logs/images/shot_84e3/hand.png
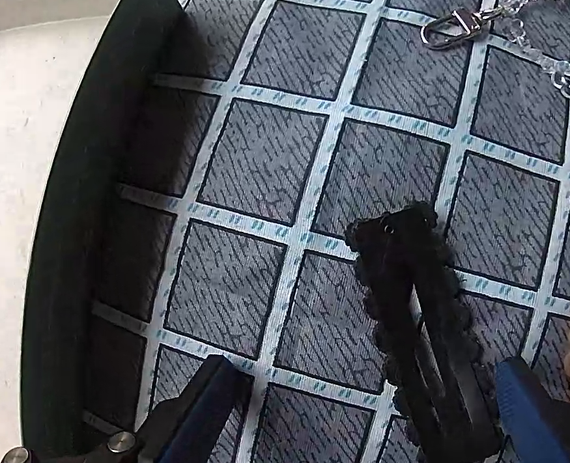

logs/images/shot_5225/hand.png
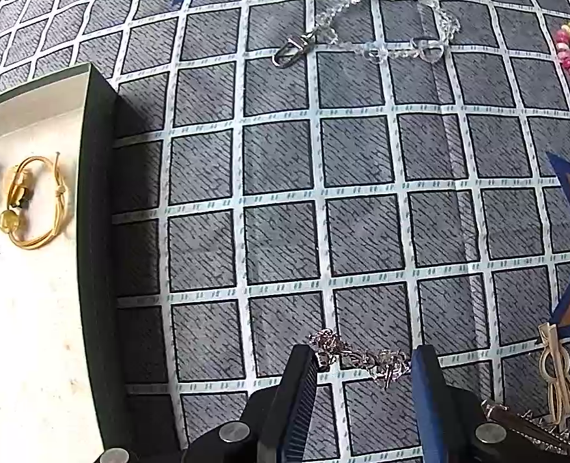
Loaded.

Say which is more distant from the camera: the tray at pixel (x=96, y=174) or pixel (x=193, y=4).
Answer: Pixel (x=193, y=4)
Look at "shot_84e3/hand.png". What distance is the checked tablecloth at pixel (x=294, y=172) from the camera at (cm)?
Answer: Approximately 12.5 cm
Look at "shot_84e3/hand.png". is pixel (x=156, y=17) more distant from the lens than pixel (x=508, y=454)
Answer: Yes
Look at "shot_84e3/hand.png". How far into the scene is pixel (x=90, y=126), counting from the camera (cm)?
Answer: Approximately 11.4 cm
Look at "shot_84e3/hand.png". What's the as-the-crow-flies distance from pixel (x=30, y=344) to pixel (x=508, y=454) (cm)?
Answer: Approximately 15.5 cm
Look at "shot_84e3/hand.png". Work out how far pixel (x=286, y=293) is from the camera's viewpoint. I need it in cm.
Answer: Approximately 12.1 cm
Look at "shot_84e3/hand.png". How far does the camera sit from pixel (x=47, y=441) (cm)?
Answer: Approximately 10.8 cm
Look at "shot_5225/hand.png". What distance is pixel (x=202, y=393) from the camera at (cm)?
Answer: Approximately 17.9 cm
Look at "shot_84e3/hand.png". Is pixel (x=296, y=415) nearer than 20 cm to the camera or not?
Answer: Yes
